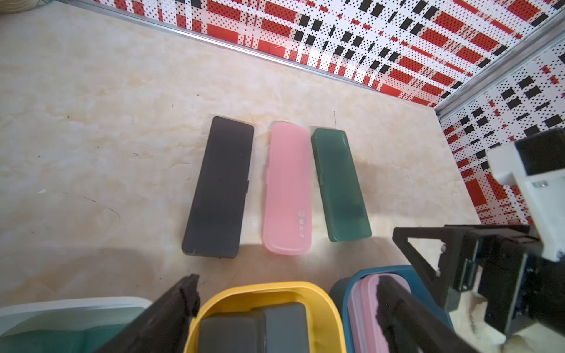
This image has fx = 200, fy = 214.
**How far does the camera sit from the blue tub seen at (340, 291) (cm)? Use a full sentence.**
The blue tub seen at (340, 291) sits 25.4 cm from the camera.

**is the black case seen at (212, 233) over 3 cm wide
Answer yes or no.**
yes

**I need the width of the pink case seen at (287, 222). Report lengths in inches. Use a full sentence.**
Edge to edge, the pink case seen at (287, 222) spans 3.0 in.

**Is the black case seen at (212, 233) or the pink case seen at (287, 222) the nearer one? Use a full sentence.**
Between the pink case seen at (287, 222) and the black case seen at (212, 233), the nearer to the camera turns out to be the black case.

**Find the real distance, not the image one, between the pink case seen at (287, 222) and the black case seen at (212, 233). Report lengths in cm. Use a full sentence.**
Measured in 3D, the distance from the pink case seen at (287, 222) to the black case seen at (212, 233) is 10.5 cm.

